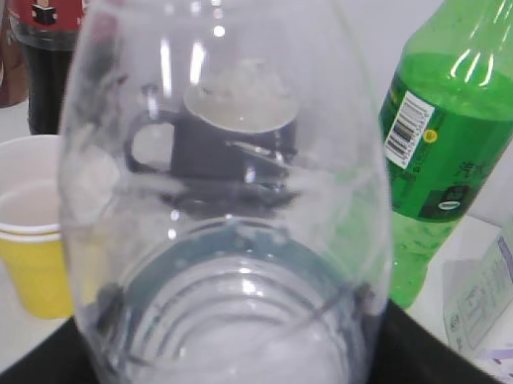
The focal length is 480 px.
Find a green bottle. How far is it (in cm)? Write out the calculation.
Location: (451, 129)
Opposite edges: (385, 97), (495, 164)
Size in the image = √((495 − 385)² + (164 − 97)²) = 129 px
Real size ≈ 5.8 cm
Depth = focal length × real size ÷ size in the image = 480 × 5.8 ÷ 129 = 21.6 cm
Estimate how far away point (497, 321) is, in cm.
25.3
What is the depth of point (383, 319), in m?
0.099
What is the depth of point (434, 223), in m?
0.239
